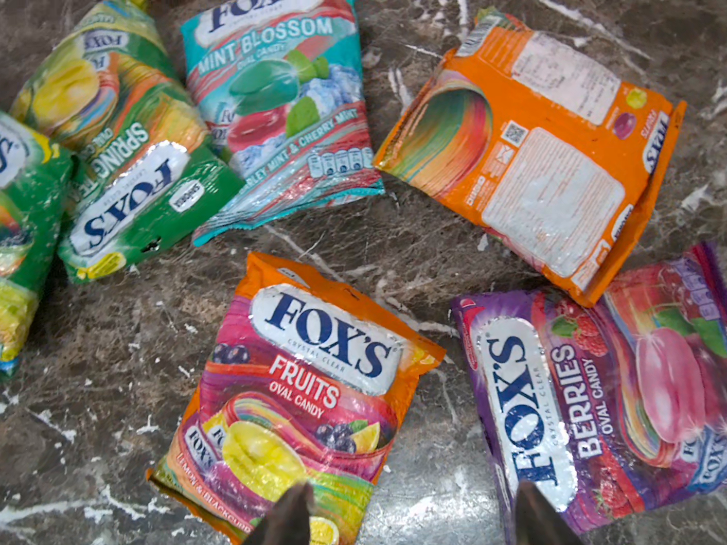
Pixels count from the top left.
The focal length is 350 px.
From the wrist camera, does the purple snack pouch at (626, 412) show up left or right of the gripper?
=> Confirmed: right.
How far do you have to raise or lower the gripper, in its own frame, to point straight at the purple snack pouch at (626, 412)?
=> Move 3.4 centimetres down.
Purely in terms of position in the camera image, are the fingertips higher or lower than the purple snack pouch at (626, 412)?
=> The fingertips are lower in the camera image.
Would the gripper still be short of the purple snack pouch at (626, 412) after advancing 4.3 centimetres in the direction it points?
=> Yes
